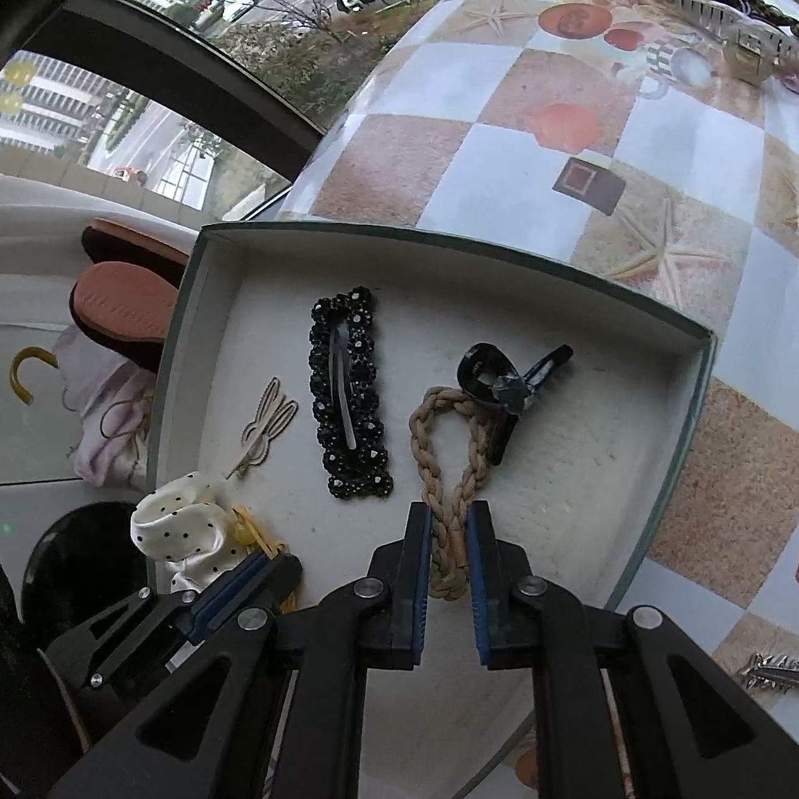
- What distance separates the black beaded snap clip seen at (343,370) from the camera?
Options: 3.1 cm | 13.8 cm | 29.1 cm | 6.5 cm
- 13.8 cm
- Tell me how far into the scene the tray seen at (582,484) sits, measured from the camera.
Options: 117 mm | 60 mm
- 117 mm
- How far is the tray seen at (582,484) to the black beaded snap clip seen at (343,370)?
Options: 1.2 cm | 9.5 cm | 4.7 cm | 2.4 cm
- 9.5 cm
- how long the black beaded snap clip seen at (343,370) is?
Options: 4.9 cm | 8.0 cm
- 8.0 cm
